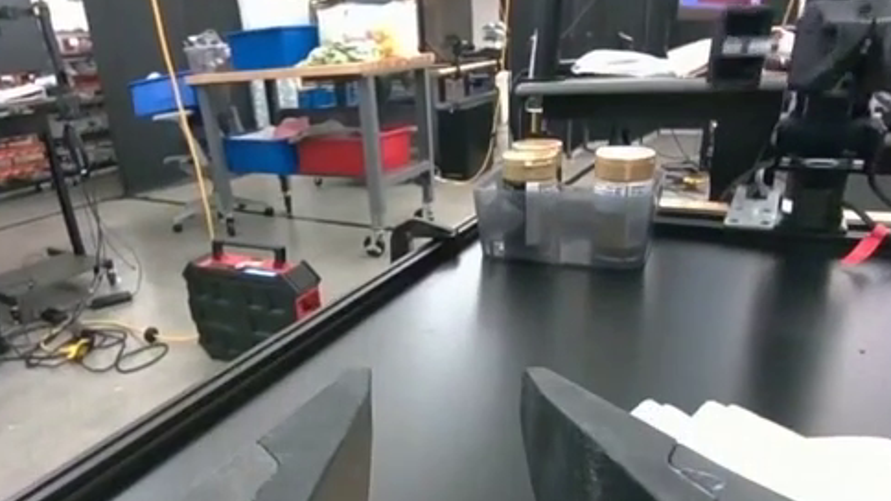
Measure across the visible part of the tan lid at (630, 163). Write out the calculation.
Real span ≈ 5.8 cm
Edge pixels: (595, 163), (656, 163)
Span in the image = 656 - 595 = 61 px
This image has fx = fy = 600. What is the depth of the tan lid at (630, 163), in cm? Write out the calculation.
Depth = focal length × real span / span in the image = 600 × 5.8 / 61 = 57.0 cm
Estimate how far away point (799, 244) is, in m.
0.637
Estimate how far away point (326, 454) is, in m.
0.071
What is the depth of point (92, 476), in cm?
36.5
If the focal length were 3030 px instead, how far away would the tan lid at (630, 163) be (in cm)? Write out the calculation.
Depth = focal length × real span / span in the image = 3030 × 5.8 / 61 = 288.1 cm
